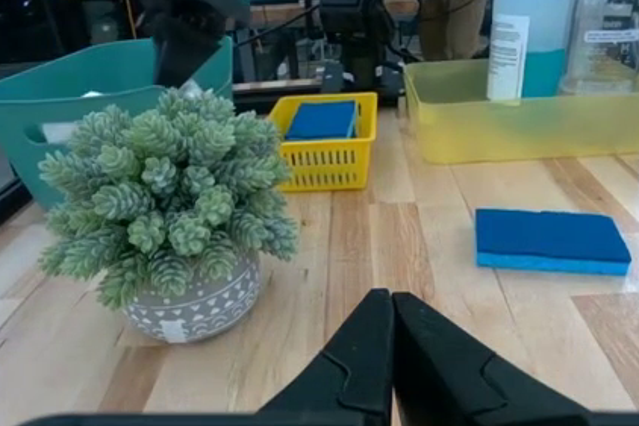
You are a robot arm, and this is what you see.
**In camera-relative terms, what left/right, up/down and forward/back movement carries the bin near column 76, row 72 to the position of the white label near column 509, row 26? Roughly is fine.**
right 504 mm / up 37 mm / back 40 mm

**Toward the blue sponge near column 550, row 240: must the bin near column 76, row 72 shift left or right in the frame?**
right

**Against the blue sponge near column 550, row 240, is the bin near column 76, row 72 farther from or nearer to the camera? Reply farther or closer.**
farther

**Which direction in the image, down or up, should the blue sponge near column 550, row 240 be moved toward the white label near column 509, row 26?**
up

